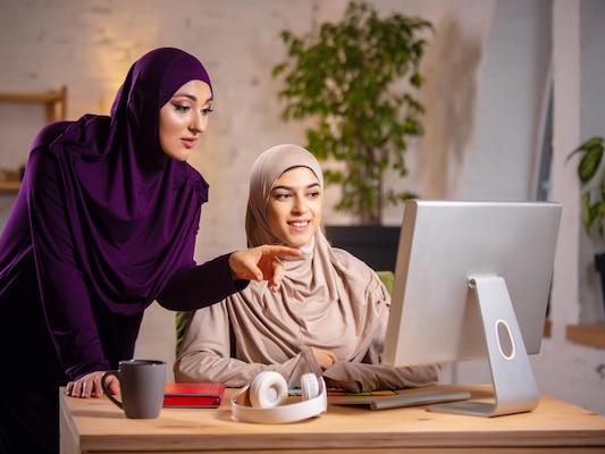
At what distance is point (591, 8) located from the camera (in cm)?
374

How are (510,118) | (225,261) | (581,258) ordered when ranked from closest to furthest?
(225,261) → (581,258) → (510,118)

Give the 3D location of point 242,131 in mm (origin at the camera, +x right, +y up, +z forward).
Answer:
(-340, 542, 5380)

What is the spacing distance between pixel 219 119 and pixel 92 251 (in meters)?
3.36

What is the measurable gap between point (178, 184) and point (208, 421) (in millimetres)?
701

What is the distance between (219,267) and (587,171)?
6.91 feet

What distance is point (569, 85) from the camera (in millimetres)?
3816

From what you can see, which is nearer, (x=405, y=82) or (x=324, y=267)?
(x=324, y=267)

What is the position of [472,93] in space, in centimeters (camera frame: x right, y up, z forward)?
(81, 63, 455)

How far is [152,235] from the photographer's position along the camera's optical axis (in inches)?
84.0

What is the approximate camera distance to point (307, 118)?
546 cm

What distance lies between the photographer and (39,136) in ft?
6.85

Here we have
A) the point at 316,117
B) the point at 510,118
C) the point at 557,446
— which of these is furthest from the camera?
the point at 316,117

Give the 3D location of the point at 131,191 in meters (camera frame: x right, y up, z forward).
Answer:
(-0.37, 0.08, 2.08)

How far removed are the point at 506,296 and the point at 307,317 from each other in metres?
0.54

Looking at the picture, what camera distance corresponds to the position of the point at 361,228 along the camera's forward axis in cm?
446

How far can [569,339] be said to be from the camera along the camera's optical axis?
12.6ft

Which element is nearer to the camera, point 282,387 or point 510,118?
point 282,387

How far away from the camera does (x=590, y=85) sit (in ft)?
12.3

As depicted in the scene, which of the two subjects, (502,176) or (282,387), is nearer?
(282,387)

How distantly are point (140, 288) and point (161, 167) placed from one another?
10.8 inches

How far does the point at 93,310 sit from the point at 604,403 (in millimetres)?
2243

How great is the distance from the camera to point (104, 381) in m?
1.75
